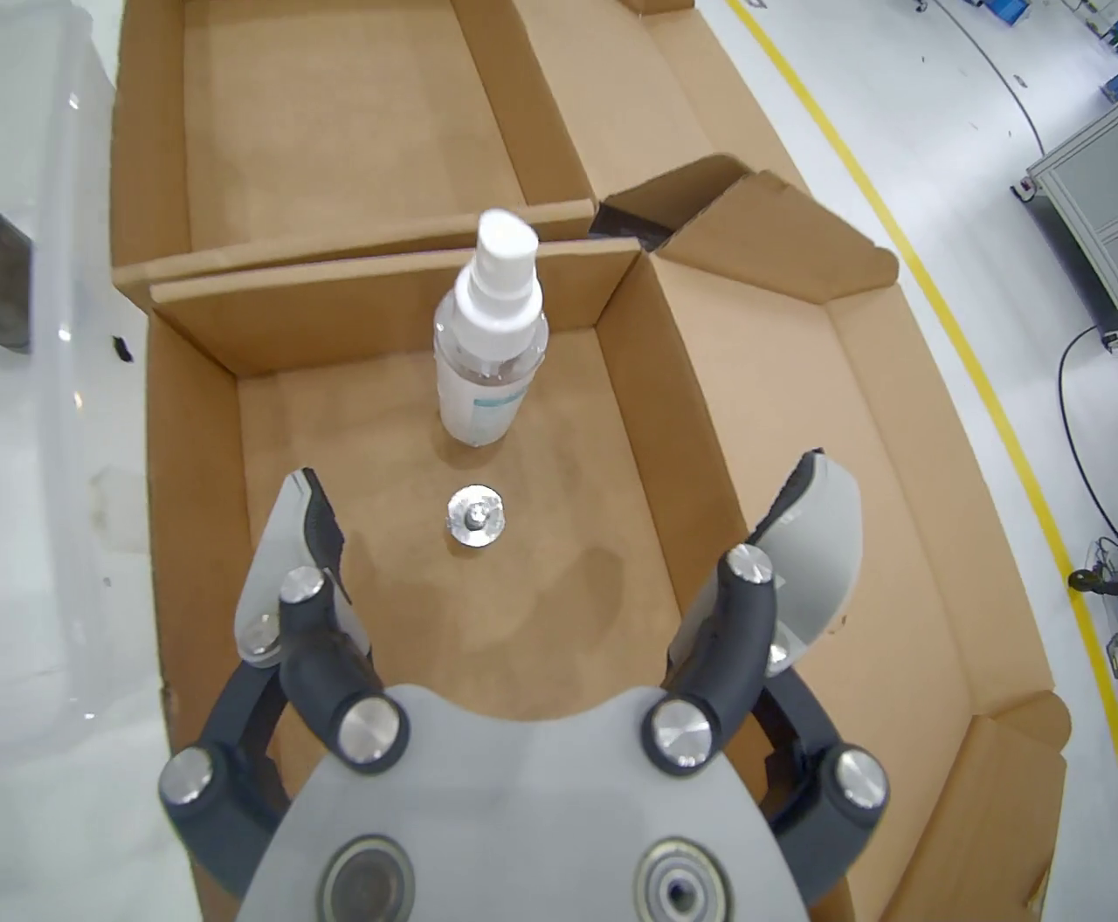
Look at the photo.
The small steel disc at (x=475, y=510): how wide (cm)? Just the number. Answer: 2.8
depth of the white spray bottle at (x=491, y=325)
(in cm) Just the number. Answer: 12.2
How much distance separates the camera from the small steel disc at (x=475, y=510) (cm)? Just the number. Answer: 21.3
